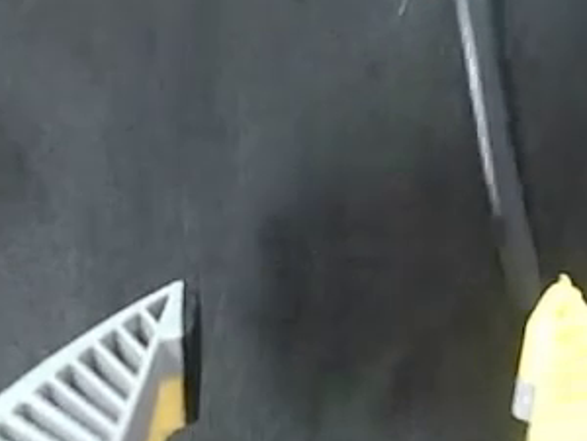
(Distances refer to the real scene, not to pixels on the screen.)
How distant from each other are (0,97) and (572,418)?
0.10 meters

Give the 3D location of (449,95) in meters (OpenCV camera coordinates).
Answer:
(0.024, -0.019, 0.136)

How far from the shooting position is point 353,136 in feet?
0.45

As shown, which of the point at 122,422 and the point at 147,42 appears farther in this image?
the point at 147,42

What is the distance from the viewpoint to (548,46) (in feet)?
0.44

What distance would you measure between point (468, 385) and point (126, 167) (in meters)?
0.06

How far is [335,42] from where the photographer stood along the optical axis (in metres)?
0.14

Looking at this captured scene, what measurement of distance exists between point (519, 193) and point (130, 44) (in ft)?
0.21

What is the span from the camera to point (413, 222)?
13.9 centimetres

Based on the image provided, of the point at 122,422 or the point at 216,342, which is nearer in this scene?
the point at 122,422

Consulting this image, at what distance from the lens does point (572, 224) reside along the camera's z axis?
13.7 centimetres

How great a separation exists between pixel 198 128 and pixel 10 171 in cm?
3.3

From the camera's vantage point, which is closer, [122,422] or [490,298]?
[122,422]

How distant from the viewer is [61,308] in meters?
0.15

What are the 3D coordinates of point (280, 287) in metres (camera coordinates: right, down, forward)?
(-0.002, 0.011, 0.142)

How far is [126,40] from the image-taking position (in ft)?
0.46

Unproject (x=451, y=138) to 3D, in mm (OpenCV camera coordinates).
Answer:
(24, -13, 137)

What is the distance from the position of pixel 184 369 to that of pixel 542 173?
6.1cm

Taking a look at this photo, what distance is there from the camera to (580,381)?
108 millimetres

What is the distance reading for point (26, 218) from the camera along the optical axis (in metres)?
0.15

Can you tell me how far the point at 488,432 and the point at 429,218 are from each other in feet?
0.11
